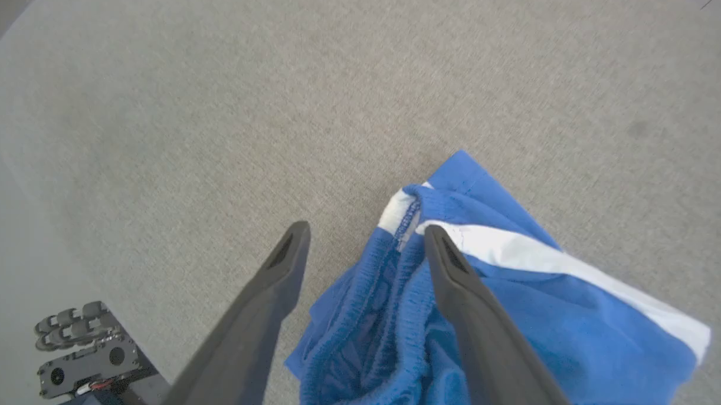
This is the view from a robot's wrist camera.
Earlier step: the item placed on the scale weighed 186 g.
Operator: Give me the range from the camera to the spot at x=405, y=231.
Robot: 6 inches
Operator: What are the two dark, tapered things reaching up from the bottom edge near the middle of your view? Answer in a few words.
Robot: your gripper's fingers
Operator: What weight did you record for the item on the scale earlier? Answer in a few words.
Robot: 186 g
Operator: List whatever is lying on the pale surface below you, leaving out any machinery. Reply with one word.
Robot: Garment
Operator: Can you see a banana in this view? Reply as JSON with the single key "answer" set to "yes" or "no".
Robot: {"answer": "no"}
